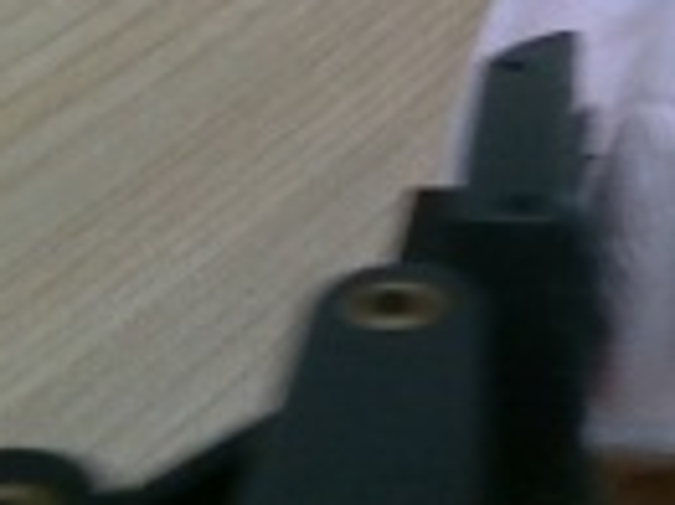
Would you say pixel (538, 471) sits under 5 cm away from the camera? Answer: no
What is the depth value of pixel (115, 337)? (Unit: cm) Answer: I'd estimate 11.2 cm.
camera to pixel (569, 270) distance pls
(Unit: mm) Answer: Looks like 74 mm.
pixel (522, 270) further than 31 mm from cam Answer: yes
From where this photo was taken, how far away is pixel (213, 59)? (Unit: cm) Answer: 12.3 cm, roughly.
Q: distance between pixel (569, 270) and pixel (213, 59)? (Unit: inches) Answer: I get 2.4 in.
